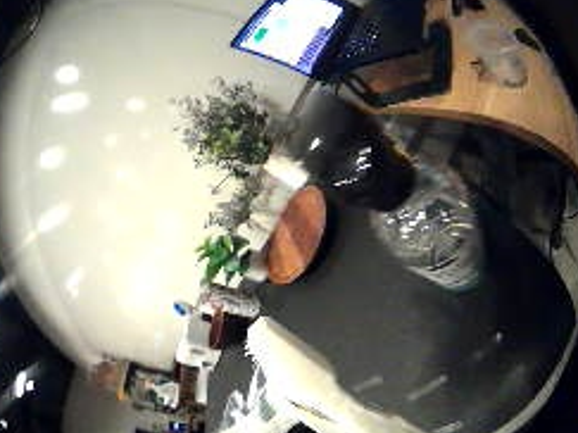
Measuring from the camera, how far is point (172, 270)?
0.748 m

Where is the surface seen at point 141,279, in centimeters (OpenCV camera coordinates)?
(-78.9, 33.8, 73.7)

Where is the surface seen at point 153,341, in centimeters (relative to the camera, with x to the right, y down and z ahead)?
(-109.2, 103.3, 100.8)

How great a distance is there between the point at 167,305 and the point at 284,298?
0.884m

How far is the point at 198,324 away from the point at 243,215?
610 mm

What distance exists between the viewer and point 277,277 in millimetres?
440

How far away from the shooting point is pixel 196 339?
0.614m

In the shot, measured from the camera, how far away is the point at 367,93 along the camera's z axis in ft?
1.333

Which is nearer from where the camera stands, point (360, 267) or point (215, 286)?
point (360, 267)

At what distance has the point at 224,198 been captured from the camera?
65.7cm

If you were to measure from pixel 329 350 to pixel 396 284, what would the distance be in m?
0.154

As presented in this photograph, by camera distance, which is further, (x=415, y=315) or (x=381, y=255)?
(x=381, y=255)

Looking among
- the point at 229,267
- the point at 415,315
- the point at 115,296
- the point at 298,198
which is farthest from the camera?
the point at 115,296

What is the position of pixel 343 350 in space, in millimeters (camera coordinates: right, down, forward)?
(89, 203, 228)

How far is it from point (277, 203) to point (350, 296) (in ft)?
1.622

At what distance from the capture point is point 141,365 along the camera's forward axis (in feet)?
3.973

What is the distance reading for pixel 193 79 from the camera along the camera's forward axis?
1.470 ft

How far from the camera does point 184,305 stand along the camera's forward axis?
612 mm

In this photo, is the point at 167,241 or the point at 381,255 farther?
the point at 167,241

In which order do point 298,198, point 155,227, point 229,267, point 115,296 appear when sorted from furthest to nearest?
point 115,296 > point 155,227 > point 298,198 > point 229,267

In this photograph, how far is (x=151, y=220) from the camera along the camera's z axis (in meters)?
0.625

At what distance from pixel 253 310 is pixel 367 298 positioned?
1.284 ft

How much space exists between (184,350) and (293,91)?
1.085 m
